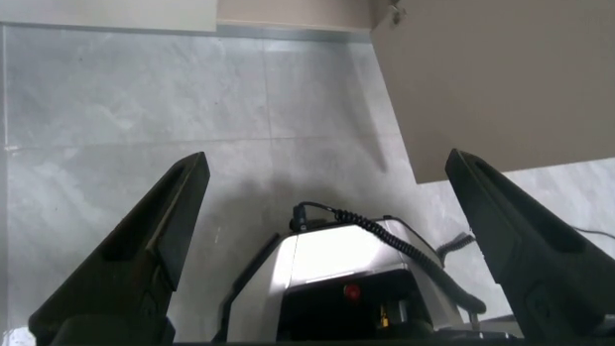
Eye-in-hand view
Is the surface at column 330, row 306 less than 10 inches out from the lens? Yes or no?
no
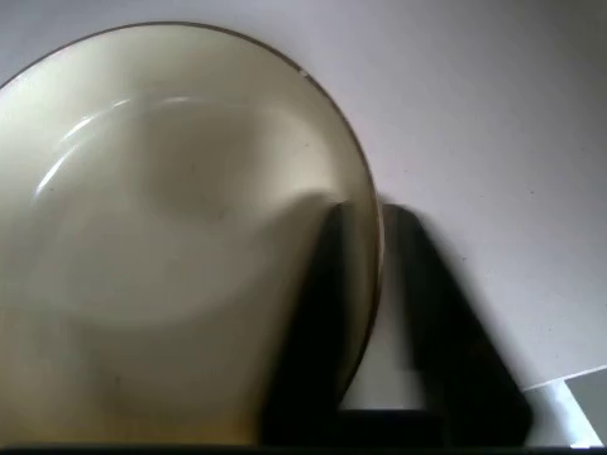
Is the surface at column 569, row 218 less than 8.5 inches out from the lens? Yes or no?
yes
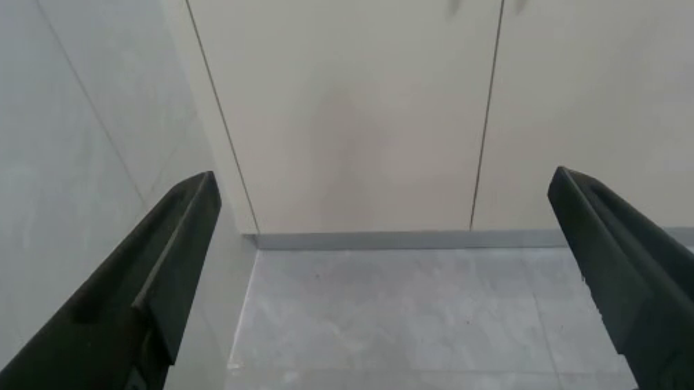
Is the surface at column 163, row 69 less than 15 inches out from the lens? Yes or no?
no
